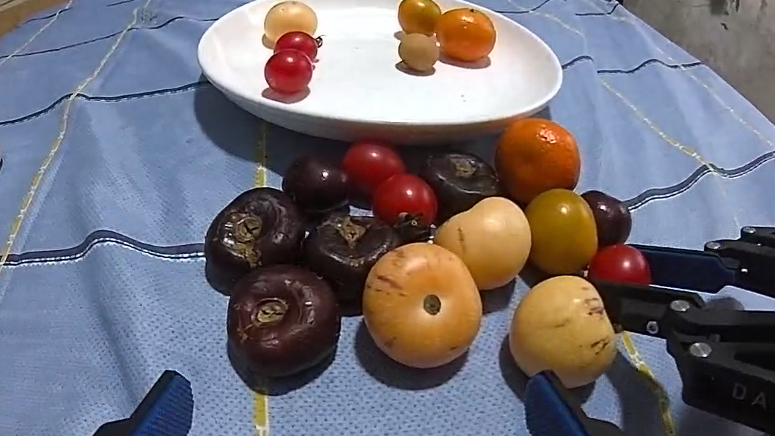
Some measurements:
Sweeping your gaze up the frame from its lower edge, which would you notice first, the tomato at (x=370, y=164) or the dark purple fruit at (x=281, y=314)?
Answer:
the dark purple fruit
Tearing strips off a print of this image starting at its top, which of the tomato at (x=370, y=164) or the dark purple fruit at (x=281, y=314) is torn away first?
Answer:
the tomato
